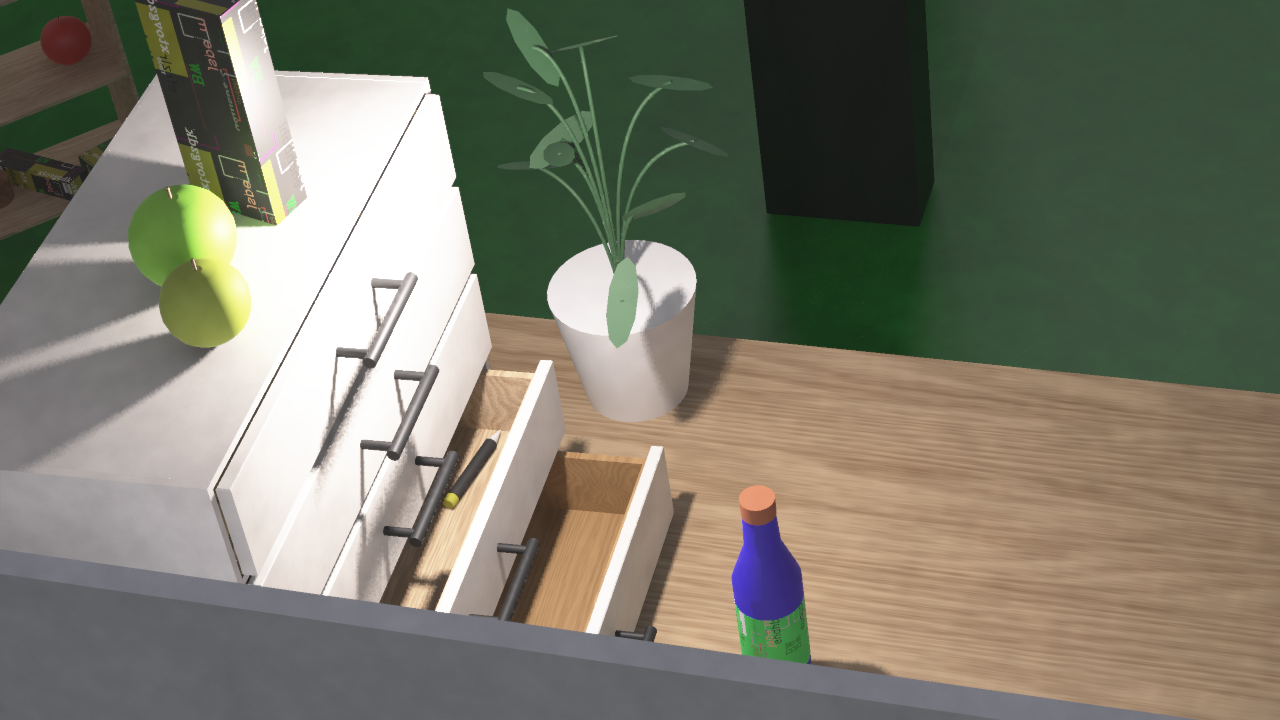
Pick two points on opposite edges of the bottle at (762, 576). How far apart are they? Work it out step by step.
Real size ≈ 5.8 cm
Edge pixels: (732, 581), (801, 572)
Size in the image = √((801 − 732)² + (581 − 572)²) = 70 px
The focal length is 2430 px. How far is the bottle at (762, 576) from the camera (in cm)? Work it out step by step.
Distance from the camera = focal length × real size / size in the image = 2430 × 5.8 / 70 = 201.3 cm
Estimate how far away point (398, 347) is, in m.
2.003
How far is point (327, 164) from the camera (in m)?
1.977
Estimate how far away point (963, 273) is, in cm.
359.5
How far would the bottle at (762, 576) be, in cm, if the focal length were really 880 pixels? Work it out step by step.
Distance from the camera = focal length × real size / size in the image = 880 × 5.8 / 70 = 72.9 cm
